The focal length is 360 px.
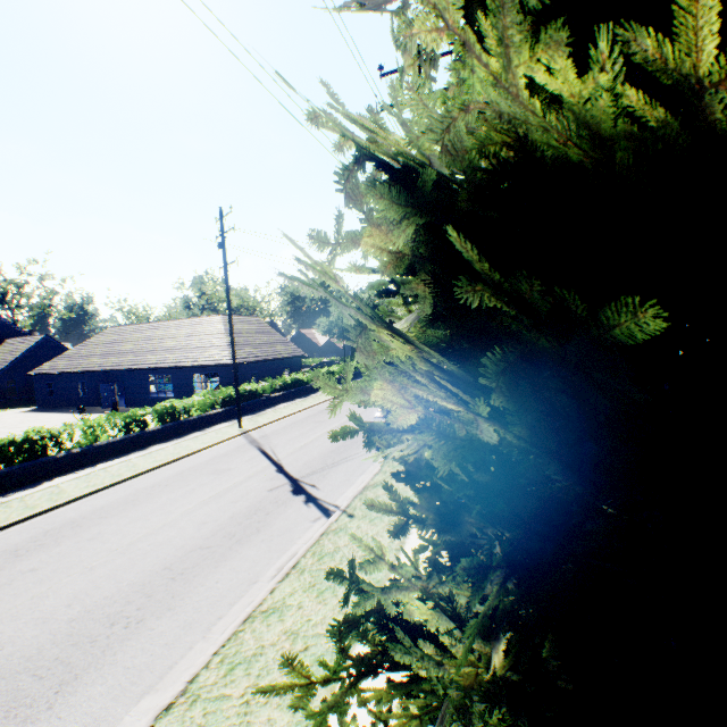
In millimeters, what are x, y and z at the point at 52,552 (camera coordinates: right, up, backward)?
(-7345, -4471, -8594)

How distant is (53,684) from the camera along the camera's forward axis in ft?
16.7

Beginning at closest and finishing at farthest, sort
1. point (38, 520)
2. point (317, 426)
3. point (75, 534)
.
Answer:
point (75, 534) → point (38, 520) → point (317, 426)

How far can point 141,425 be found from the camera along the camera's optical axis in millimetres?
18203

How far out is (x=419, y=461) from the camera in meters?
2.20

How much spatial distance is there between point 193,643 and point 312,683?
209 inches

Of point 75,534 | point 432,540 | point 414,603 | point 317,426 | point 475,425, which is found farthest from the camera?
point 317,426

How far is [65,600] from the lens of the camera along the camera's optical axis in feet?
22.5

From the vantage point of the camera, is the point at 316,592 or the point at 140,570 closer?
the point at 316,592

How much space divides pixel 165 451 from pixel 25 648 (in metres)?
11.3

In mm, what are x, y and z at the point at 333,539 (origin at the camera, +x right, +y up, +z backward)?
(-677, -3945, -8172)

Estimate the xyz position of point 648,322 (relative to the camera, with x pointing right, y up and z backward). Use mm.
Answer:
(342, 50, -438)

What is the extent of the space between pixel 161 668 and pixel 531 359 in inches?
277

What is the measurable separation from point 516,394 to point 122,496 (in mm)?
14245

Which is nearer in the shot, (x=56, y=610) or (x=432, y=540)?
(x=432, y=540)

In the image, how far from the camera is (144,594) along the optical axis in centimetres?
687

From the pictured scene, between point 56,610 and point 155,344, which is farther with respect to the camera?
point 155,344

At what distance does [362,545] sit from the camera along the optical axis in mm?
2170

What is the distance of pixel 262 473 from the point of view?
13.0 m

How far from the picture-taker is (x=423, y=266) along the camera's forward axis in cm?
147

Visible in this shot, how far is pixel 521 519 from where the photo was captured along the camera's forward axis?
5.22 ft

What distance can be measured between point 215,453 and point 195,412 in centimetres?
787

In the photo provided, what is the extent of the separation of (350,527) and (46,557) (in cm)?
707
